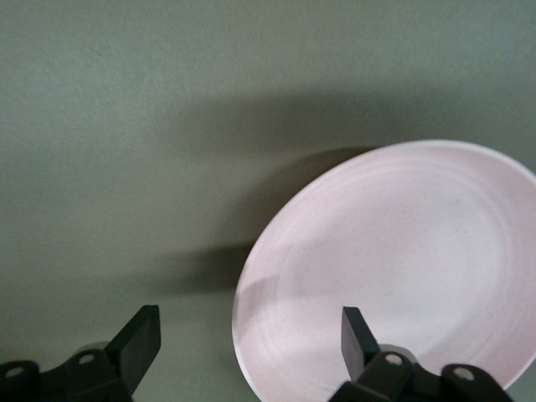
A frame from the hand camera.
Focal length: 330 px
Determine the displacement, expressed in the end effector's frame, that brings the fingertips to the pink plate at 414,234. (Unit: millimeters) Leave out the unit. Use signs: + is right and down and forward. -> [100, -40, 43]
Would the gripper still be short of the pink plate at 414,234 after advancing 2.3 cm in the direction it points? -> yes
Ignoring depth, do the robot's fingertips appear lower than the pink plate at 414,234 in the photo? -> yes
